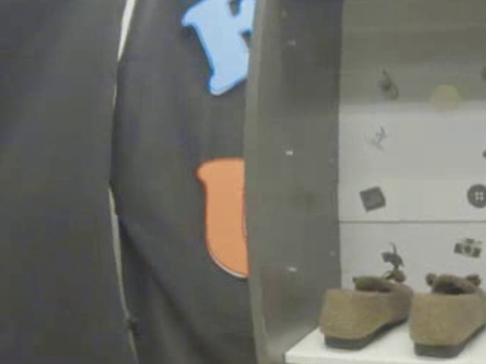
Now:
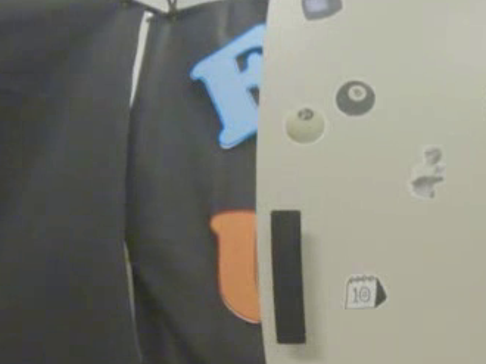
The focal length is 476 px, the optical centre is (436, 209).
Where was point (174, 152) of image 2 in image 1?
[163, 100]
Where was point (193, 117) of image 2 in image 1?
[183, 63]
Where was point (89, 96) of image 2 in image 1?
[76, 47]
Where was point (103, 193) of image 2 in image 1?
[89, 146]
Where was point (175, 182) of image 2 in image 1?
[163, 130]
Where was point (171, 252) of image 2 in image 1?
[158, 205]
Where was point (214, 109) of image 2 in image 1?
[205, 55]
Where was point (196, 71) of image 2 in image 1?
[188, 17]
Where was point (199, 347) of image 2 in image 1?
[185, 302]
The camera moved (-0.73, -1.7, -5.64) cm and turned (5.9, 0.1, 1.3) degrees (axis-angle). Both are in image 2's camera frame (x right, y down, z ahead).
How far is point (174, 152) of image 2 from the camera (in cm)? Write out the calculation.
Same point in image 1: (163, 100)
Lens distortion: too large to triangulate
Depth ≈ 108.5 cm
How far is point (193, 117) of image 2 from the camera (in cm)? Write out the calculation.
Same point in image 1: (183, 63)
Lens distortion: too large to triangulate
Depth ≈ 112.5 cm
